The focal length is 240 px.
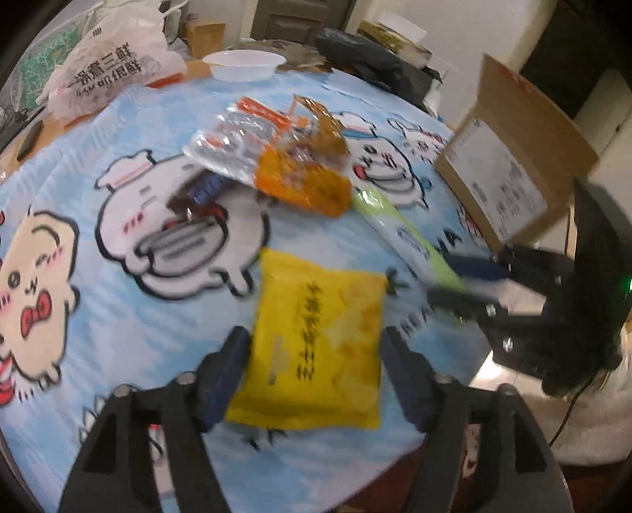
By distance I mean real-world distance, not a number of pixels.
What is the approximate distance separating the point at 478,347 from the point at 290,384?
0.16m

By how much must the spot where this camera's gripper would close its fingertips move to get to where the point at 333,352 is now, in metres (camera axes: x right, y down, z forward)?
(0.009, 0.007, -0.018)

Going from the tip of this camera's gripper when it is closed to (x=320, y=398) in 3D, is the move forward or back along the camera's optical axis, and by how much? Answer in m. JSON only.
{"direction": "back", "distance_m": 0.030}

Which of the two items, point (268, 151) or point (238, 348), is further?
point (268, 151)

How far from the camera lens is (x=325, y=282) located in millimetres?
129

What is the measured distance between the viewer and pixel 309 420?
0.10 m

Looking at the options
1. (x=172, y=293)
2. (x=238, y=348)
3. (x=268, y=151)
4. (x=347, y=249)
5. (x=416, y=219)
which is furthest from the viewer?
(x=416, y=219)

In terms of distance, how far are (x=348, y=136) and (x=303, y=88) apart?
15.5 centimetres

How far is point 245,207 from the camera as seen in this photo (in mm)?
167

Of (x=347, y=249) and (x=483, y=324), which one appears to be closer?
(x=483, y=324)

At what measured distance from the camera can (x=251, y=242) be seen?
0.506ft

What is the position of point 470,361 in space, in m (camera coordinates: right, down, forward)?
(0.121, 0.074, 0.150)

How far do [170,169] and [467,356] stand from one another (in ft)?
0.94

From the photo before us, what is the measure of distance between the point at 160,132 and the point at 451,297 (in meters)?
0.31

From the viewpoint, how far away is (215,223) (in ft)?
0.51

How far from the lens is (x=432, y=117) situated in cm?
36.0

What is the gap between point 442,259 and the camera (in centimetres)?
17.4

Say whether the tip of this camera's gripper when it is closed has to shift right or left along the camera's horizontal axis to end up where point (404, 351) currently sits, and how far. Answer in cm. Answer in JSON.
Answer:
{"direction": "right", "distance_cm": 3.7}

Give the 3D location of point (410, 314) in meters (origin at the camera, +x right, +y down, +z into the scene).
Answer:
(0.067, 0.033, 0.157)

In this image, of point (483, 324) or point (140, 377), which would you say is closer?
point (140, 377)

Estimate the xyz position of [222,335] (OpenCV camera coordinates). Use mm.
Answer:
(-50, 37, 121)

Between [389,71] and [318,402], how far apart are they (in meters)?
0.50

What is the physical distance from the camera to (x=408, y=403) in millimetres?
71

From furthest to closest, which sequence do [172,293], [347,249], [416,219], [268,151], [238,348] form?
[416,219] → [347,249] → [268,151] → [172,293] → [238,348]

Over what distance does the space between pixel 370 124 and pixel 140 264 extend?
322mm

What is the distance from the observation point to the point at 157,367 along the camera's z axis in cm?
10.1

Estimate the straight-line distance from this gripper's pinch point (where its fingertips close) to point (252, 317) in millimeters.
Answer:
36
